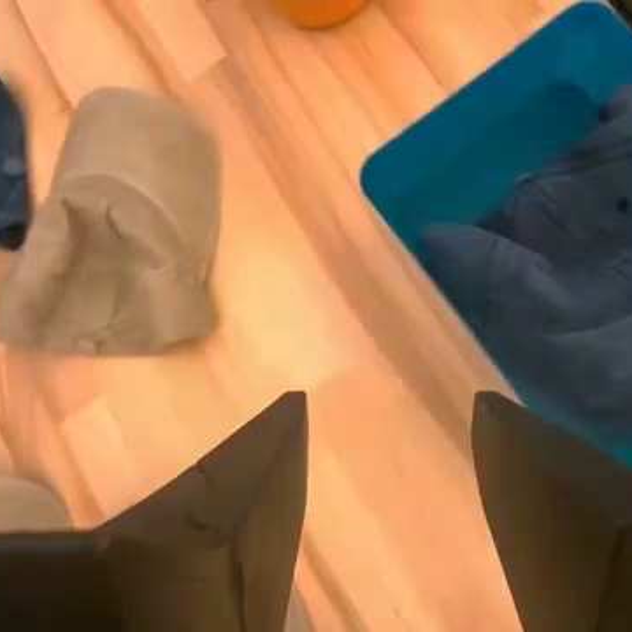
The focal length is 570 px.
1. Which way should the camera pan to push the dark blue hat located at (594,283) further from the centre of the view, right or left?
left
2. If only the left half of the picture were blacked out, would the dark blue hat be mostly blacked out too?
no
